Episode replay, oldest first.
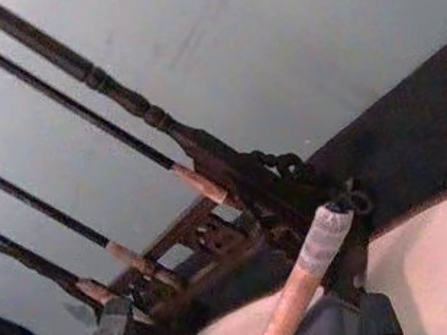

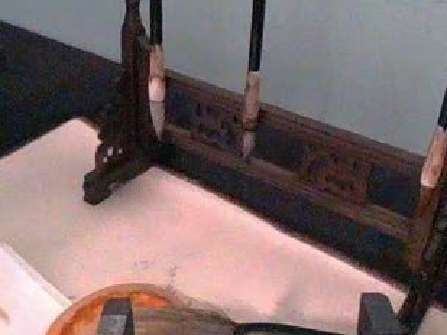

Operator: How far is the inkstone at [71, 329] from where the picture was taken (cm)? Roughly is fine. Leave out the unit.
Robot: 34
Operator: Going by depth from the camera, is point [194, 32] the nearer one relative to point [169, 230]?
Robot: No.
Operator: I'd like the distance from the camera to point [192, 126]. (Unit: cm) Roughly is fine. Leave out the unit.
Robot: 44
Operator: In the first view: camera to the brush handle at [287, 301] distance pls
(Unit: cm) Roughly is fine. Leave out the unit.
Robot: 26
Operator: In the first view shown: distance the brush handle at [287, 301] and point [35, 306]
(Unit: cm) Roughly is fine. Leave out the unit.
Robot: 89
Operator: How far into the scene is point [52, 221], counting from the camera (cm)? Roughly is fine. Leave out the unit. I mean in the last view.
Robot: 45
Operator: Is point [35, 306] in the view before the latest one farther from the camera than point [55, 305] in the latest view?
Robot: Yes.
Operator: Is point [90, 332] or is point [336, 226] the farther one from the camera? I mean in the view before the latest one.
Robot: point [90, 332]
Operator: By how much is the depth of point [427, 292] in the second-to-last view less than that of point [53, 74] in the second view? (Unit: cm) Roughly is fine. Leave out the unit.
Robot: 37
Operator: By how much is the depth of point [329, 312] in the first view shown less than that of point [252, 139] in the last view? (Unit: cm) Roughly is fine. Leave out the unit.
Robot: 11
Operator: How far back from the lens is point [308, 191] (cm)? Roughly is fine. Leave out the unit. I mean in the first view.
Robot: 38
